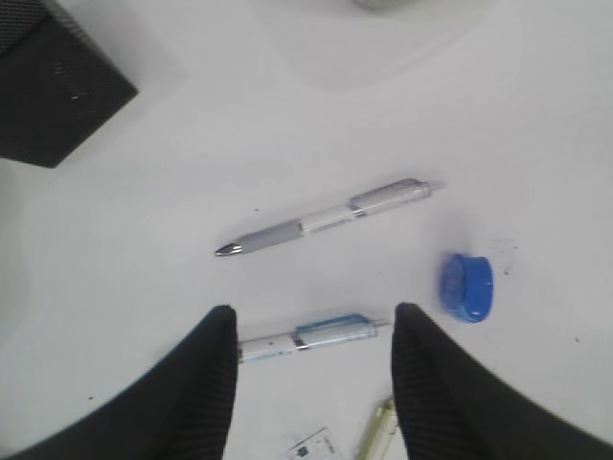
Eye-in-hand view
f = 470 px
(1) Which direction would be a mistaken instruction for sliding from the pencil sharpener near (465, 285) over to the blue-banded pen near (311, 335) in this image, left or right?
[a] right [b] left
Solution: a
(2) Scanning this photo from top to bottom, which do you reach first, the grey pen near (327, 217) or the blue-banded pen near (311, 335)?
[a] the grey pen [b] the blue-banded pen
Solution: a
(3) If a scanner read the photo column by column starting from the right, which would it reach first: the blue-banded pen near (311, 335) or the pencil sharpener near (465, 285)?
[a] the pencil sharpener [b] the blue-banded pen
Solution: a
